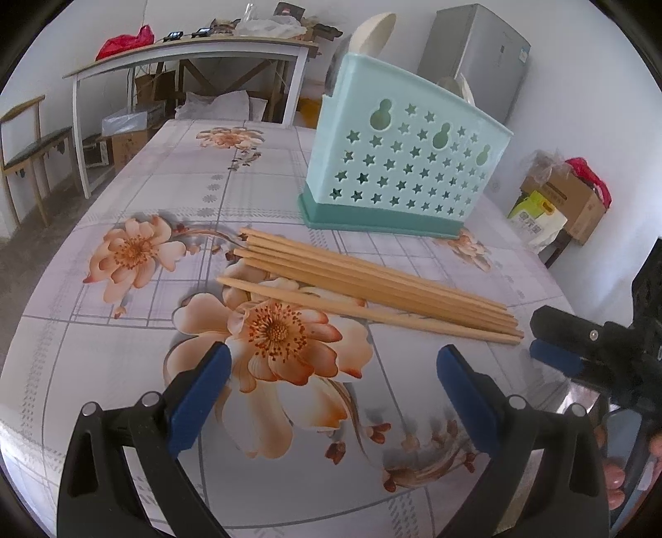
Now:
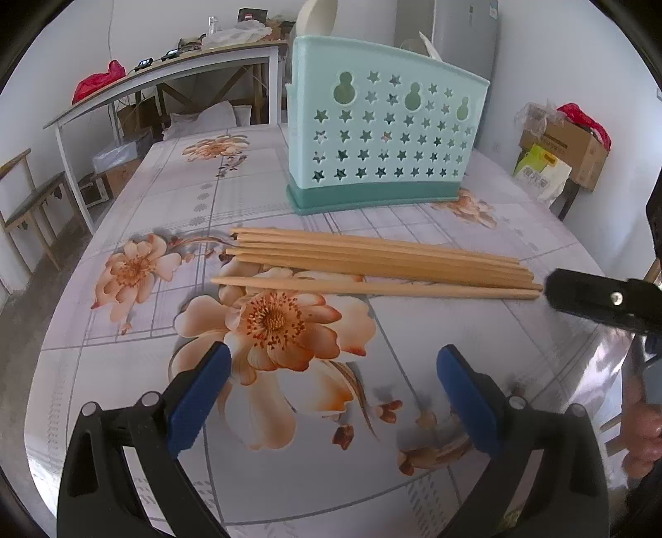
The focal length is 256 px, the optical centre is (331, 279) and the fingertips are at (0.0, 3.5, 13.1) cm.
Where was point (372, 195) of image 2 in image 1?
[381, 221]
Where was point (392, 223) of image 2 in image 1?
[395, 252]
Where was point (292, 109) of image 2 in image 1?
[325, 122]
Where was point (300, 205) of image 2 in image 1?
[311, 217]
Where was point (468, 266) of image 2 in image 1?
[460, 306]
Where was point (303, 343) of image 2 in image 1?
[304, 358]
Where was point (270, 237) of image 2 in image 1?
[279, 245]
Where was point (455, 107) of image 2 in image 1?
[476, 152]
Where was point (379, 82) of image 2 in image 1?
[414, 115]
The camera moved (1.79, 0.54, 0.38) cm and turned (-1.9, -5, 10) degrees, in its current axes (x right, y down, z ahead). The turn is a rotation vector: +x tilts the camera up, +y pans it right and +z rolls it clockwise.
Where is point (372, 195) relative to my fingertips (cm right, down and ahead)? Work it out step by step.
In image 1: (381, 221)
Lens distortion: small
Without the rotation = (381, 221) rotated by (1.9, 5, -10) degrees = (393, 201)
Disparity in x = 393 - 372 = 21 px
Pixels from centre = 393 - 331 = 62 px
Depth = (focal length * move right - pixels from centre * move ahead) / disparity = (256 * 1.79 - 62 * 0.38) / 21 = (458.24 - 23.56) / 21 = 434.68 / 21 = 20.7 cm
Right of the camera ~ 3.4 cm
Down from the camera ~ -7.1 cm
From the fingertips = (right, down, depth) - fingertips = (3.4, -7.1, 20.7) - (0.0, 3.5, 13.1) = (3.4, -10.6, 7.6) cm
Is that point where the fingertips would close? no
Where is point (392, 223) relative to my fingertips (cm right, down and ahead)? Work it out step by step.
In image 1: (395, 252)
Lens distortion: small
Without the rotation = (395, 252) rotated by (1.9, 5, -10) degrees = (413, 230)
Disparity in x = 413 - 392 = 21 px
Pixels from centre = 413 - 331 = 82 px
Depth = (focal length * move right - pixels from centre * move ahead) / disparity = (256 * 1.79 - 82 * 0.38) / 21 = (458.24 - 31.16) / 21 = 427.08 / 21 = 20.3 cm
Right of the camera ~ 5.0 cm
Down from the camera ~ -4.6 cm
From the fingertips = (right, down, depth) - fingertips = (5.0, -4.6, 20.3) - (0.0, 3.5, 13.1) = (5.0, -8.1, 7.2) cm
Is that point where the fingertips would close? no
